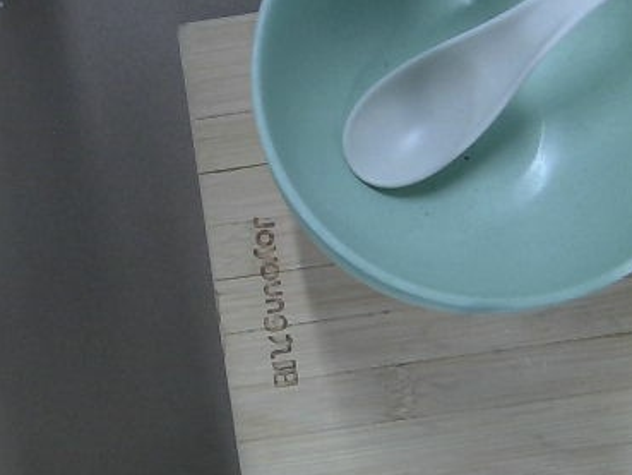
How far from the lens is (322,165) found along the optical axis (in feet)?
0.842

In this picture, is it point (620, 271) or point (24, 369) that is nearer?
point (620, 271)

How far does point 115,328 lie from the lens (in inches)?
13.33

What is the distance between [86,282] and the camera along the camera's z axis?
1.113 feet

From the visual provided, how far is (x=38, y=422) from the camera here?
338 millimetres

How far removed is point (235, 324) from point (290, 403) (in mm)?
40

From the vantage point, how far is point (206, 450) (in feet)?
1.104

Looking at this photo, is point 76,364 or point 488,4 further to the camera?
point 76,364

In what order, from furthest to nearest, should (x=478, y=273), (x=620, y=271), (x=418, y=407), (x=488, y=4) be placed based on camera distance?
(x=418, y=407)
(x=488, y=4)
(x=478, y=273)
(x=620, y=271)

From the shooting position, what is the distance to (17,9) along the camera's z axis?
13.52 inches

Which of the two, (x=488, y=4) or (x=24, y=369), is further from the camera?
(x=24, y=369)

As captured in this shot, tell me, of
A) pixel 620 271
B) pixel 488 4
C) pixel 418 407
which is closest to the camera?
pixel 620 271

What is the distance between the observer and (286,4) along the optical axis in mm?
235

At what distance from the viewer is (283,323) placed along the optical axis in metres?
0.329

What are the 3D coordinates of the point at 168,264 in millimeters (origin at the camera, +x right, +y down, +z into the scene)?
(-63, 12, 339)

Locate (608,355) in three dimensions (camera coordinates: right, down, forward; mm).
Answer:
(121, 49, 329)

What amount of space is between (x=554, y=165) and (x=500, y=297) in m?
0.072

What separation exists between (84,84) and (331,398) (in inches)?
6.73

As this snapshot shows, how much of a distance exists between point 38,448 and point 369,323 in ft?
0.498

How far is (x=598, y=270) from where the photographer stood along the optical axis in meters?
0.221

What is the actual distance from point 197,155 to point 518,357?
15.7cm

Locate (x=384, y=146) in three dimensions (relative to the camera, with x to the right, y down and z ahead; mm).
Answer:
(23, -31, 268)

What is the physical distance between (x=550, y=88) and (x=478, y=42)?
3.3 cm
